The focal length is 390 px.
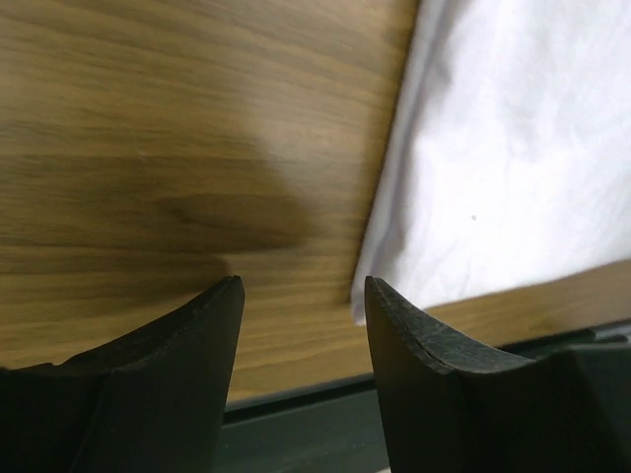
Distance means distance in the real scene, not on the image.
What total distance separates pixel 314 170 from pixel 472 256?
98mm

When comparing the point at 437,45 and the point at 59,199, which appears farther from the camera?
the point at 437,45

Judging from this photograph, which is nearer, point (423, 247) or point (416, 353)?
point (416, 353)

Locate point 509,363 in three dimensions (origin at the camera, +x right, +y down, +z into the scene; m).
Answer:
(0.033, 0.021, 0.067)

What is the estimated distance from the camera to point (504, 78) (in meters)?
0.139

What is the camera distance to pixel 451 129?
5.58 inches

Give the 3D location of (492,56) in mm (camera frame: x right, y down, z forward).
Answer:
(60, -64, 131)

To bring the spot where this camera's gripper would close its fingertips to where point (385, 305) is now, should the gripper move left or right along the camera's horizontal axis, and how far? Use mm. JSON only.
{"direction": "right", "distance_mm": 25}

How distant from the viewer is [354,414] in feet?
0.874

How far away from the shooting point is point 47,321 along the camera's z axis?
0.127 m

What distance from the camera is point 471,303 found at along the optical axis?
256mm

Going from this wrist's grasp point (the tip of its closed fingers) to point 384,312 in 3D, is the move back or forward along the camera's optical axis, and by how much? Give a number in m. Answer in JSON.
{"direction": "back", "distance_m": 0.038}

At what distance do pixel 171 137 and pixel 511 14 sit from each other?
0.116m

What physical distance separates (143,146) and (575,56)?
162 mm

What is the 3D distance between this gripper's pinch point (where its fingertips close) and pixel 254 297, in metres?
0.026

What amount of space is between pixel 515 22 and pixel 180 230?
13.2cm

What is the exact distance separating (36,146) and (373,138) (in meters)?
0.106

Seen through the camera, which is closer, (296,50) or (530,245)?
(296,50)

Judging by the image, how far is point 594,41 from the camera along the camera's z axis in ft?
0.485

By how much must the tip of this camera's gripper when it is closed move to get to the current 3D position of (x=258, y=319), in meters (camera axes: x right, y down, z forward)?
(-0.021, 0.019, 0.023)

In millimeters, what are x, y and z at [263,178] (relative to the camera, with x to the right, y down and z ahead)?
(-19, -22, 134)

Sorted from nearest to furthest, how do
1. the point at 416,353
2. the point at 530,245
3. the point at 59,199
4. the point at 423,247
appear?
the point at 416,353
the point at 59,199
the point at 423,247
the point at 530,245

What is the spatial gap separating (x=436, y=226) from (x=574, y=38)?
0.086 metres

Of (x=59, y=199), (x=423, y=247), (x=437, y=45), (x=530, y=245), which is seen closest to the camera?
(x=59, y=199)

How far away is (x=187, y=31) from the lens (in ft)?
0.329

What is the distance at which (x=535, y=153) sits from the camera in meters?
0.175

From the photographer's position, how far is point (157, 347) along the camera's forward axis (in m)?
0.081
